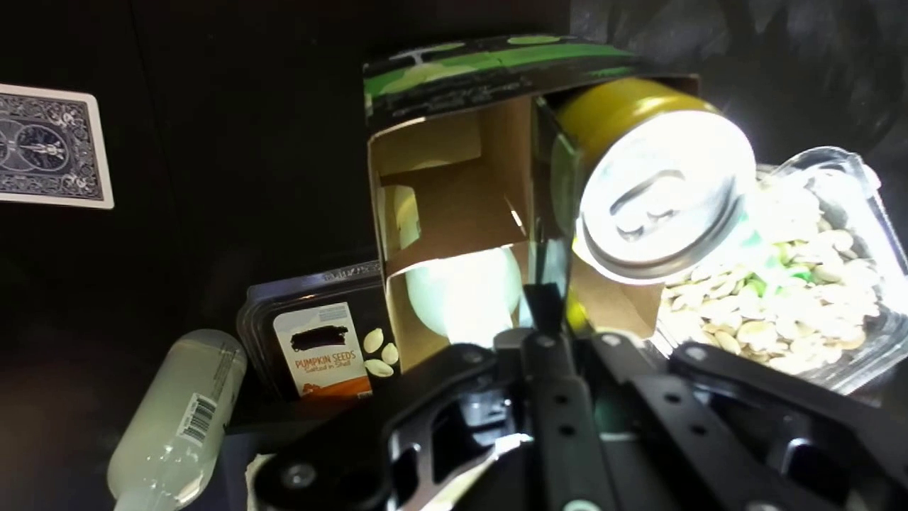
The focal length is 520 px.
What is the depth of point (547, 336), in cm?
13.0
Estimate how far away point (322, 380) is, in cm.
36.6
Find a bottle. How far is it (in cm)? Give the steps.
Location: (181, 419)
Opposite edges: (140, 404), (220, 448)
Size in the image = sqrt((220 - 140)^2 + (448 - 404)^2) = 91 px
True size ≈ 5.0 cm
Distance = focal length * true size / size in the image = 520 * 5.0 / 91 = 28.6 cm
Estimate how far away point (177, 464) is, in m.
0.26
